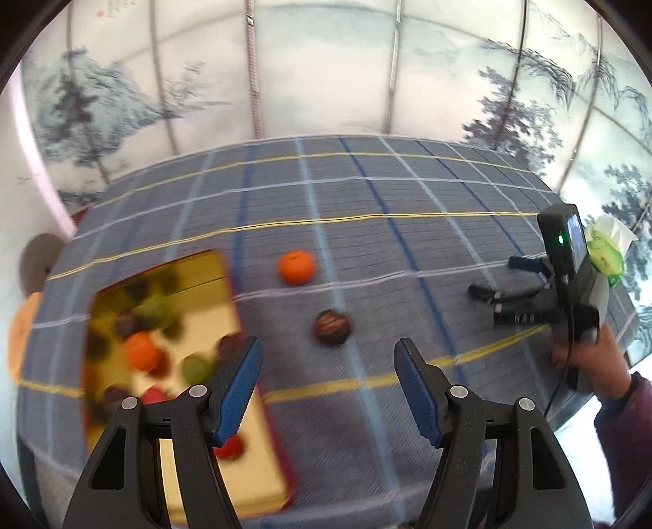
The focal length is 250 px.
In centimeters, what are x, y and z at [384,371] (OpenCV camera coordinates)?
(5.1, 8.6, 20.8)

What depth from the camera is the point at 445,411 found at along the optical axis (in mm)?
64

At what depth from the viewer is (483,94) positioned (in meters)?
0.633

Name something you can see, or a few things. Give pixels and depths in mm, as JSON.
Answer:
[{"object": "toffee box", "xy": [212, 261], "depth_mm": 241}]

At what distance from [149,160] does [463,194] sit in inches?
51.69

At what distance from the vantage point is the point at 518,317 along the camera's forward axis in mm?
184

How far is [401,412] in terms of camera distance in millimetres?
179

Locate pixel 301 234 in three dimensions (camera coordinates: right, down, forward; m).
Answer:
(-0.032, -0.052, 0.317)

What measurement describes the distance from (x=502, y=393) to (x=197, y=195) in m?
0.520

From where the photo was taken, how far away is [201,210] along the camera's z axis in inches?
13.97

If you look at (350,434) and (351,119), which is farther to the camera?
(351,119)

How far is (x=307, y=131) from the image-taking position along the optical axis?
32.54 inches

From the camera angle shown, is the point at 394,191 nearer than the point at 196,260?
No

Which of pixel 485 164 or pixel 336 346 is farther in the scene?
pixel 485 164

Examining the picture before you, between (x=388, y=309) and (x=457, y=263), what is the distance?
124 millimetres

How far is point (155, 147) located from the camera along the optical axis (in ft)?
2.872

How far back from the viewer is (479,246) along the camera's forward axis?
31.6 centimetres

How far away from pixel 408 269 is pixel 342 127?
30.74 inches
